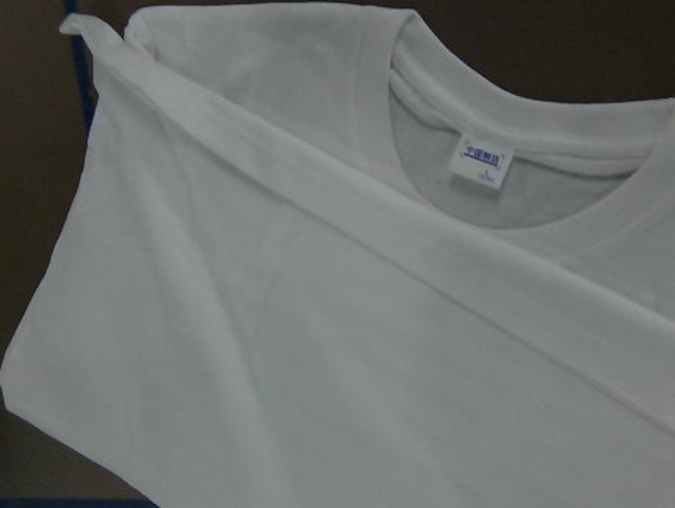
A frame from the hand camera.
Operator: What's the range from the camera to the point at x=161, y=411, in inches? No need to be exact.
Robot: 18 inches.
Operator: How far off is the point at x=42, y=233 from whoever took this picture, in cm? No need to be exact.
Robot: 47 centimetres.
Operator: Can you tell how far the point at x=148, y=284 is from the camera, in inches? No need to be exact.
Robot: 17 inches.
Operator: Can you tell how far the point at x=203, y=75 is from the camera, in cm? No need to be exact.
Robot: 41 centimetres.
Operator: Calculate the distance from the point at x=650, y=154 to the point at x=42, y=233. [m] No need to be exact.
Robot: 0.40 metres.
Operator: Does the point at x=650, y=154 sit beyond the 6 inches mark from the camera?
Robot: Yes.
